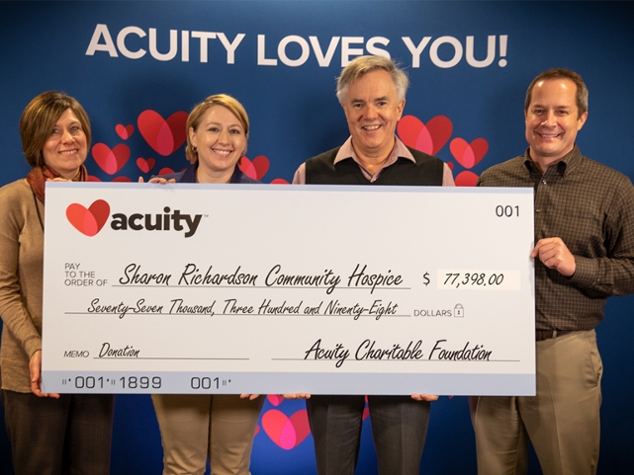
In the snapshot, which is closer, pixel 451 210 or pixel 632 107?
pixel 451 210

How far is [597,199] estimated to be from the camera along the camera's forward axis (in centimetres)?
240

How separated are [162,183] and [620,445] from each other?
2.33 meters

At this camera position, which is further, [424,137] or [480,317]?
[424,137]

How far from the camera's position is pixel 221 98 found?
2482 mm

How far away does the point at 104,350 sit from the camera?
2.39 meters

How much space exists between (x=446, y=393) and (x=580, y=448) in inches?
19.6

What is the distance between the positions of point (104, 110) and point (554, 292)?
198 centimetres

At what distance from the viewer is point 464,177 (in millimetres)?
3140

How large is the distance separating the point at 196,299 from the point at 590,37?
2037 millimetres

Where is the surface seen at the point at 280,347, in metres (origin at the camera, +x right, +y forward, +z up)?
(-0.12, 2.39, -0.37)

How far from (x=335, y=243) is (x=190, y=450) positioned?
2.87ft

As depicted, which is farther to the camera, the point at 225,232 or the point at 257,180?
the point at 257,180

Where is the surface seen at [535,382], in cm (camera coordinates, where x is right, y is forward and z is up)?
(73, 241, -49)

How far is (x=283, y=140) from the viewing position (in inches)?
123

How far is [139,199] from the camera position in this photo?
2.38 m

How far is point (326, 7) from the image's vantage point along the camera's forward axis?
3094 mm

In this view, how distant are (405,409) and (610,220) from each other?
3.09 feet

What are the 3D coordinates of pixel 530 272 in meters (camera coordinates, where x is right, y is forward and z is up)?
(0.70, 2.36, -0.11)

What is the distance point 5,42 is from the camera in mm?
3051

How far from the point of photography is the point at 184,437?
8.08 feet
